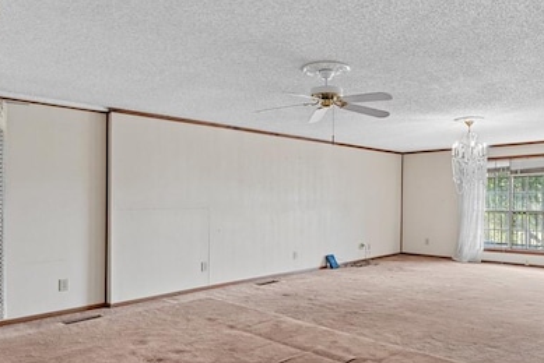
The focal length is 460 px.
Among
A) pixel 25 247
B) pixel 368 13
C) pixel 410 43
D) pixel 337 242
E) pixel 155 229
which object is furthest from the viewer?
pixel 337 242

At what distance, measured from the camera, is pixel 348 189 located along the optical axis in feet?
29.2

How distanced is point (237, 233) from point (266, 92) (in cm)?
288

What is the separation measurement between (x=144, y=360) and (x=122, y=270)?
2.64 m

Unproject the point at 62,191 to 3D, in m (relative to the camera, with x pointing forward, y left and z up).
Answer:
(5.37, 2.28, -0.13)

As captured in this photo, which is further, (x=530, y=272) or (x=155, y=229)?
(x=530, y=272)

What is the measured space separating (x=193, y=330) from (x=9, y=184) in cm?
254

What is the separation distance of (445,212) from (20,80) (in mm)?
7692

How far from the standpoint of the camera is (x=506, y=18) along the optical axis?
8.48ft

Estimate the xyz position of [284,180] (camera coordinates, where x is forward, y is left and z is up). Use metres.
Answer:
(7.71, -0.23, 0.00)

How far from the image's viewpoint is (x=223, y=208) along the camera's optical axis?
679cm

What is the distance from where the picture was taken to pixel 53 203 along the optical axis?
5.31 m

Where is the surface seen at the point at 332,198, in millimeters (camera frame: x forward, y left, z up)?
(8559, -1154, -336)

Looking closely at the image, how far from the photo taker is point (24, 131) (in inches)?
203

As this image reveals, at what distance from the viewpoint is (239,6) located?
2613 mm

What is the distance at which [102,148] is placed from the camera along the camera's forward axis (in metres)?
5.72

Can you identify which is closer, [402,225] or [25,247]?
[25,247]

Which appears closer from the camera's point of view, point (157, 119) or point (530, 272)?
point (157, 119)

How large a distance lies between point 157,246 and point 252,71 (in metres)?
3.04

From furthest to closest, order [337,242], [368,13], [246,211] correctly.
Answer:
[337,242], [246,211], [368,13]

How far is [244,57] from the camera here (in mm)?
3539

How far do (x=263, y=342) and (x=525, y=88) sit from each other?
10.9 ft

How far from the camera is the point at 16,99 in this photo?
510 centimetres
